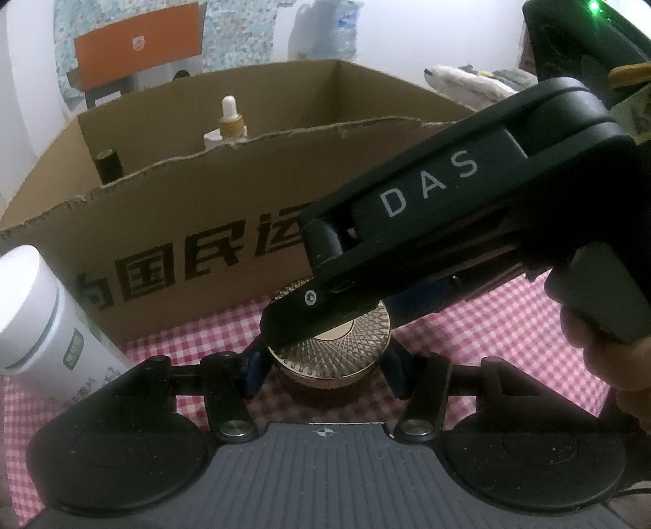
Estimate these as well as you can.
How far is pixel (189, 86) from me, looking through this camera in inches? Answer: About 9.5 inches.
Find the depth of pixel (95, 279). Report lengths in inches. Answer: About 4.7 inches.
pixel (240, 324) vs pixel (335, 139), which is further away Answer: Pixel (240, 324).
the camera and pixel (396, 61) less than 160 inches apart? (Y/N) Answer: Y.
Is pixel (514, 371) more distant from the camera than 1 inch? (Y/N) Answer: Y.
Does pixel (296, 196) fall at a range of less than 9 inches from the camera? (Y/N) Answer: Y.
